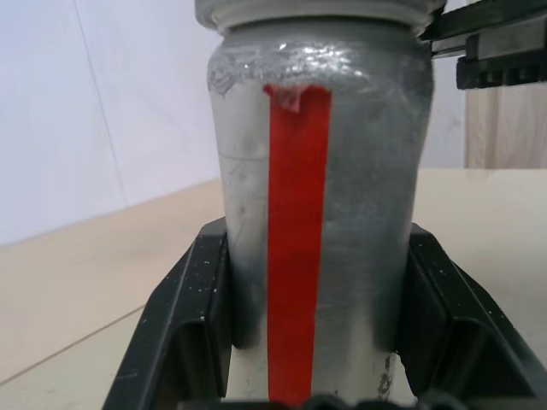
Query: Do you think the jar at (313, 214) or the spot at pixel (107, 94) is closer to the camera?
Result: the jar at (313, 214)
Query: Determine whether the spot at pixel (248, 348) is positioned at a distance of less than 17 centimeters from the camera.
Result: yes
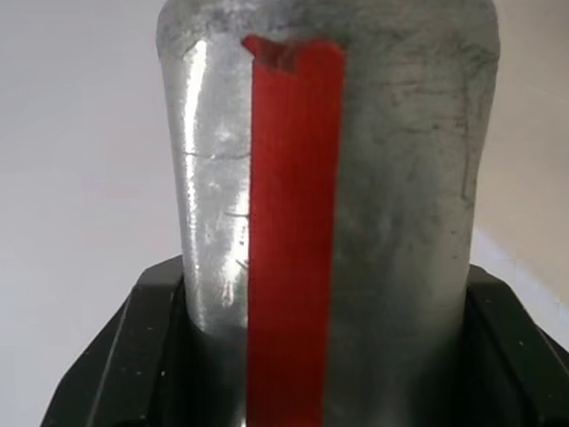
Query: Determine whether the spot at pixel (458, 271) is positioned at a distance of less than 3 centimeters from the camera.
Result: no
